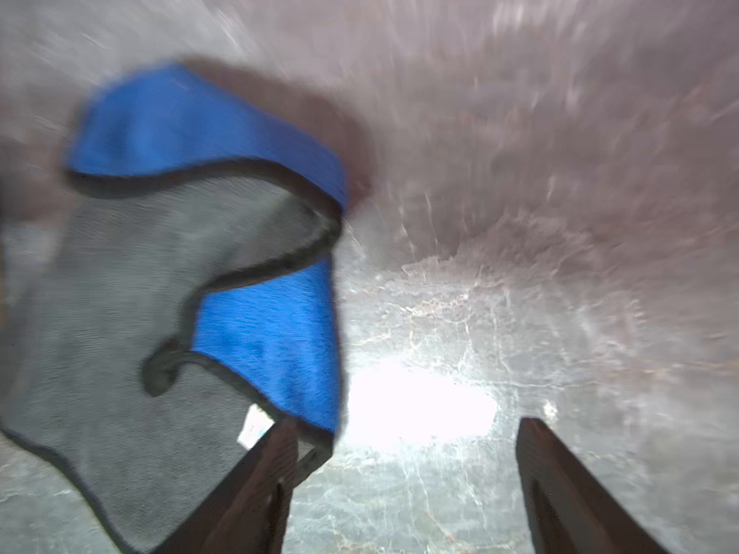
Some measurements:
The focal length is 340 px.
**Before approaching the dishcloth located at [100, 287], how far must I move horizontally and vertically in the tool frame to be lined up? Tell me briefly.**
Go 191 millimeters left and 25 millimeters down.

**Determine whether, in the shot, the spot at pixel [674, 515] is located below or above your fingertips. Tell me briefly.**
The spot at pixel [674, 515] appears below the fingertips in the shot.

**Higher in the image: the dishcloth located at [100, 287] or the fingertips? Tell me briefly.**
In the image, the dishcloth located at [100, 287] appears higher than the fingertips.

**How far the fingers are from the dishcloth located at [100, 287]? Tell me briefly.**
224 millimeters, roughly.

